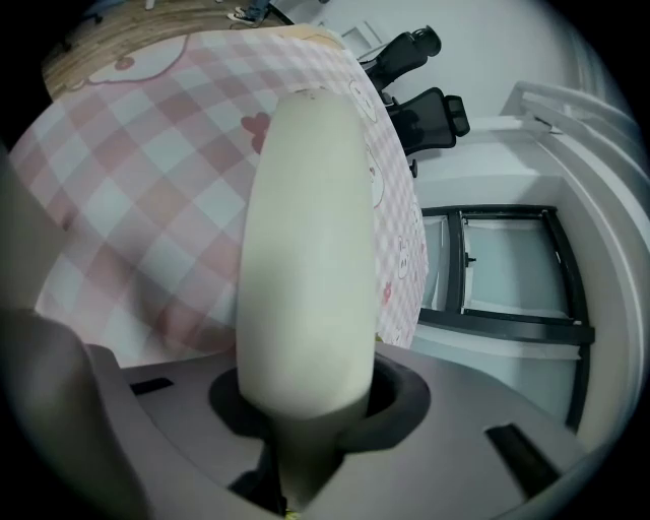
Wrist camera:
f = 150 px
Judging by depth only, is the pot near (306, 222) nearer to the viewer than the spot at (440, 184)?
yes
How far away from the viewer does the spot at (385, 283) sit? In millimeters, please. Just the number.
215
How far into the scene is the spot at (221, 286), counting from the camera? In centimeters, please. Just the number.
6.5
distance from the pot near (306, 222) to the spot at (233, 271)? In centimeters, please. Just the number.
4.5
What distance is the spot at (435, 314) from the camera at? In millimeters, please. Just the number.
690
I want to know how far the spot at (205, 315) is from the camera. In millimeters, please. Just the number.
59
